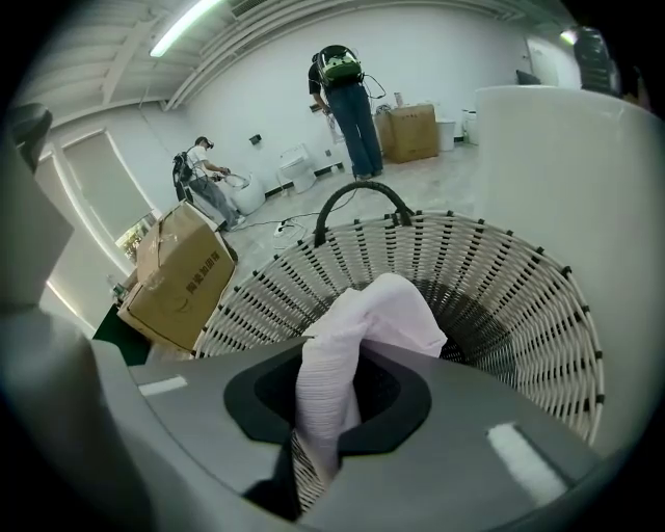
point (x=250, y=186) z distance from camera: 2.21 meters
point (x=239, y=272) z distance from camera: 1.09 meters
point (x=189, y=270) z distance from camera: 0.73 meters
point (x=280, y=181) z distance from camera: 2.55 meters
